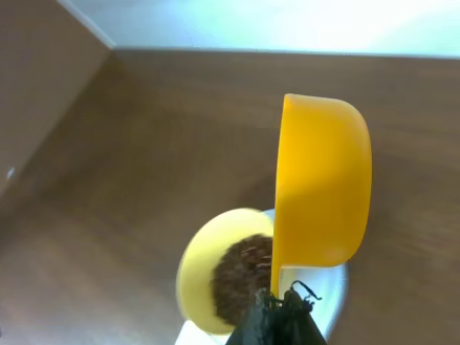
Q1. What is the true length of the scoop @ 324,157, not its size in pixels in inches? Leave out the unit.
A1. 2.2

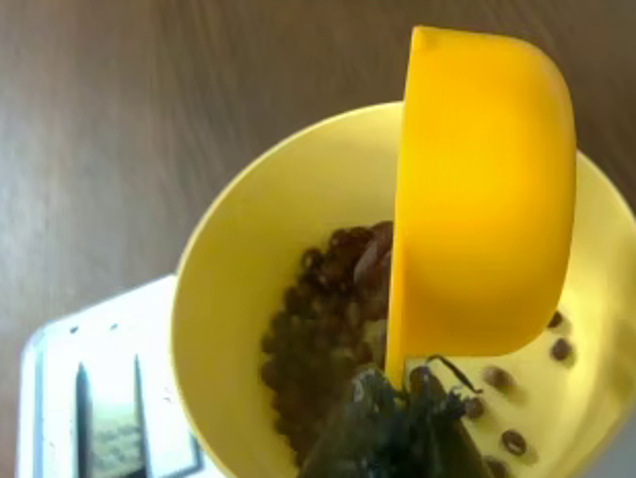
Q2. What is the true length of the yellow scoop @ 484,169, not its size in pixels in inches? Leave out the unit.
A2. 2.2

